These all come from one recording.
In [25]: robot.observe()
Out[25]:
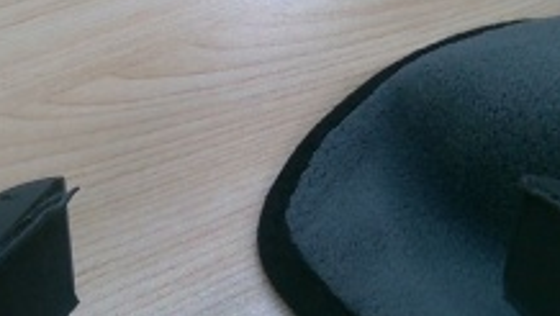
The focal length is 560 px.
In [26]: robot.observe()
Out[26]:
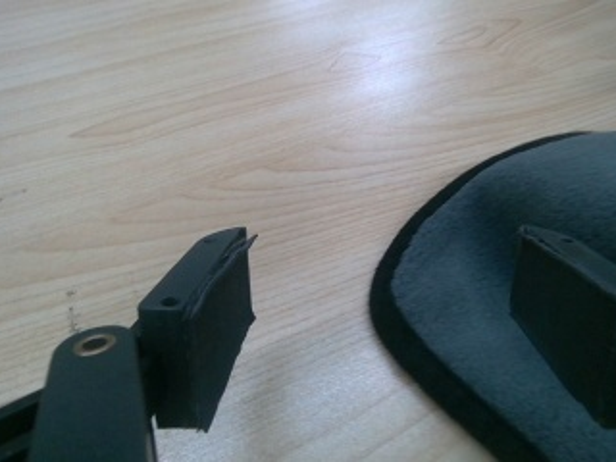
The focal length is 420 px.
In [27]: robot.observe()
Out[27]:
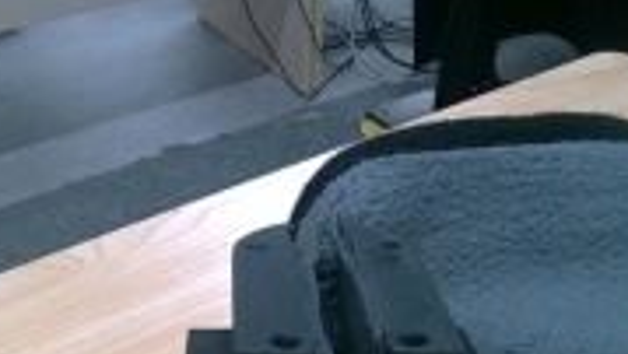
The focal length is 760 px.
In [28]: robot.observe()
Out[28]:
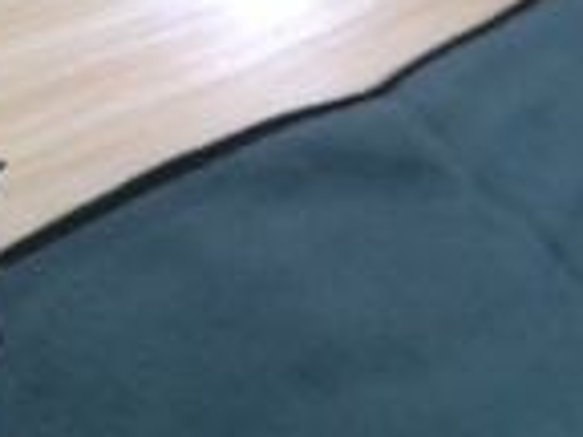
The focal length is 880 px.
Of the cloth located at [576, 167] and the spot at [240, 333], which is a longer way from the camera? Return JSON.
{"estimate": "cloth located at [576, 167]"}
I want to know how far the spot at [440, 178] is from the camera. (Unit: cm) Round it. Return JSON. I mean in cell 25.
{"estimate_cm": 15}
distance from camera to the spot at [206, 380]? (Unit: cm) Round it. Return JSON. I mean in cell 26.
{"estimate_cm": 8}
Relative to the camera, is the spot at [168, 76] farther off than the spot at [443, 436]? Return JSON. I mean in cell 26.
{"estimate": true}
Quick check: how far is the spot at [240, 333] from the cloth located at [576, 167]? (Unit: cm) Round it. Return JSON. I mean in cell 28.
{"estimate_cm": 14}
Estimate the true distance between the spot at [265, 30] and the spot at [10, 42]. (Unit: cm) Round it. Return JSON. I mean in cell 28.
{"estimate_cm": 10}
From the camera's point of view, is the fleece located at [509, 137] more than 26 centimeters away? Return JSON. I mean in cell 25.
{"estimate": false}
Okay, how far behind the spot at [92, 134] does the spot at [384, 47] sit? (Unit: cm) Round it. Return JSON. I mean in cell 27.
{"estimate_cm": 38}
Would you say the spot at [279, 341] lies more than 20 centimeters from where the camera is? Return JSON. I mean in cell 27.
{"estimate": false}
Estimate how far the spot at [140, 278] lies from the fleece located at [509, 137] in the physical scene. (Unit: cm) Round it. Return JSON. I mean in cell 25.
{"estimate_cm": 9}
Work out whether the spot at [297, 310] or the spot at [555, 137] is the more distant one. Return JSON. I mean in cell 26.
{"estimate": "spot at [555, 137]"}
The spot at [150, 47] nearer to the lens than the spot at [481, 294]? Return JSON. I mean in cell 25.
{"estimate": false}
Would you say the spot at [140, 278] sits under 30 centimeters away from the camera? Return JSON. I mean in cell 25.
{"estimate": true}
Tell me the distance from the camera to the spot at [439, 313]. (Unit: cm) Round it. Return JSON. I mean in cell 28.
{"estimate_cm": 28}
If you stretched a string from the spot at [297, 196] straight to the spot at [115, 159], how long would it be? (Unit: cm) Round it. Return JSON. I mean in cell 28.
{"estimate_cm": 6}
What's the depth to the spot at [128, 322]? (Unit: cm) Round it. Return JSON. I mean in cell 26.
{"estimate_cm": 14}
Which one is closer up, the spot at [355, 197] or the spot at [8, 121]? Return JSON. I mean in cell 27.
{"estimate": "spot at [355, 197]"}
